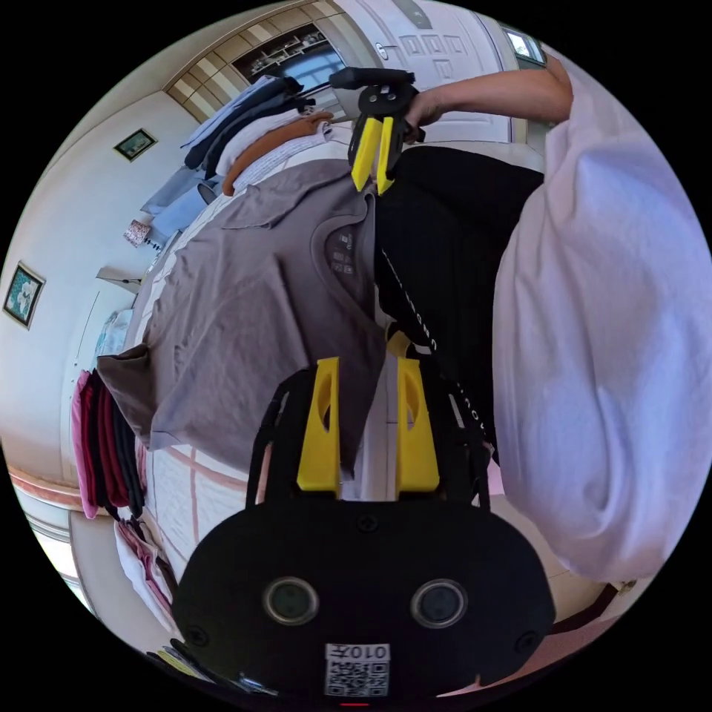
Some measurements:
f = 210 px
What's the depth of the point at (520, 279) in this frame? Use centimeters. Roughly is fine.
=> 11cm.
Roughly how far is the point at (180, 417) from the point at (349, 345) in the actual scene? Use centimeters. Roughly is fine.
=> 26cm.
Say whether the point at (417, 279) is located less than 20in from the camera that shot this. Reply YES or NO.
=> YES.
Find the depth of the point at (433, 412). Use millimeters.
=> 85mm.
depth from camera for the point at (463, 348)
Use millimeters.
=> 204mm.
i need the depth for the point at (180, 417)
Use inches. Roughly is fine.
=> 9in.
